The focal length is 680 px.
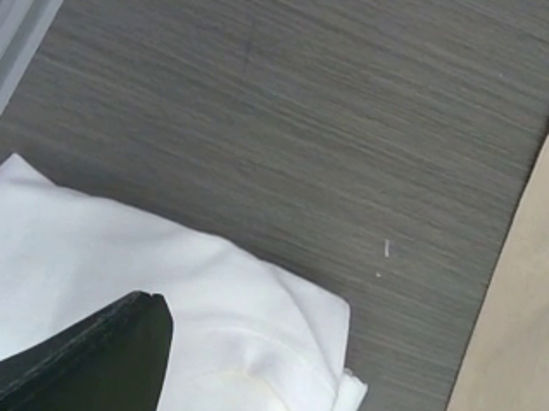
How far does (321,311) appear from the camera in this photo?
1.210 ft

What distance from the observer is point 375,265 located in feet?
1.378

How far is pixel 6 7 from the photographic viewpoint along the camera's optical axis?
479 mm

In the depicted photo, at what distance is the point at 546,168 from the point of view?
0.438 meters

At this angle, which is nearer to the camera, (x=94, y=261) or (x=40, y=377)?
(x=40, y=377)

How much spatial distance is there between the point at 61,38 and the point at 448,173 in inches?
10.04

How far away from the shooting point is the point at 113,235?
36.6 cm

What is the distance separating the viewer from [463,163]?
0.437m

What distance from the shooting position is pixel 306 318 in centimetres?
36.2

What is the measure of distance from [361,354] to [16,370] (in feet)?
1.064

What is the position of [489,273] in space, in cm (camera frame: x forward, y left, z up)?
(42.2, -13.8, -4.4)

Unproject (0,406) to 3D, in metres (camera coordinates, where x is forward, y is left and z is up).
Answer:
(0.090, 0.034, -0.025)

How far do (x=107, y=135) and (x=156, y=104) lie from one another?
1.36 inches

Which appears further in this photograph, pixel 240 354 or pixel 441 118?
pixel 441 118

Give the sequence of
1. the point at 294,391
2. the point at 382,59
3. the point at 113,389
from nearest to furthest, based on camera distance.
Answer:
the point at 113,389
the point at 294,391
the point at 382,59

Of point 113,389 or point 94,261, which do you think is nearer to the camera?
point 113,389

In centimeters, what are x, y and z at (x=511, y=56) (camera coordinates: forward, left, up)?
(45.4, -16.4, 10.4)

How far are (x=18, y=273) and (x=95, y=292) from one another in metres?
0.038

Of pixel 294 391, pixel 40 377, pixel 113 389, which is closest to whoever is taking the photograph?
pixel 40 377

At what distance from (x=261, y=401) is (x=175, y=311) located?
6.3 centimetres

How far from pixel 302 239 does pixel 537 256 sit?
0.155m

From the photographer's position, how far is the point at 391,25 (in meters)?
0.455

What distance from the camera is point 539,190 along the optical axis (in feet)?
1.425
